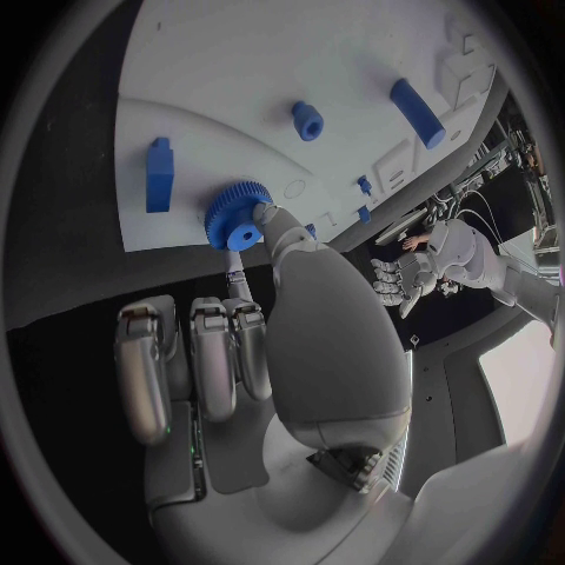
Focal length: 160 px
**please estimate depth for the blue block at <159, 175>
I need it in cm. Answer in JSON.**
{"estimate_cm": 5.1}

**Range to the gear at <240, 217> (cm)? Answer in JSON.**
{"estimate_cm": 12.1}

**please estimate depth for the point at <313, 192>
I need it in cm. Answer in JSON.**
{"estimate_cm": 16.7}

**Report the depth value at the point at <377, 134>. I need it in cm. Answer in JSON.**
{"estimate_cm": 10.6}

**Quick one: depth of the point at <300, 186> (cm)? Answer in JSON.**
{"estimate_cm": 14.8}

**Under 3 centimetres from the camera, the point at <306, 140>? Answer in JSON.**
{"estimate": false}

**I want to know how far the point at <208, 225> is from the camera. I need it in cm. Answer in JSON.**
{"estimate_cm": 11.5}

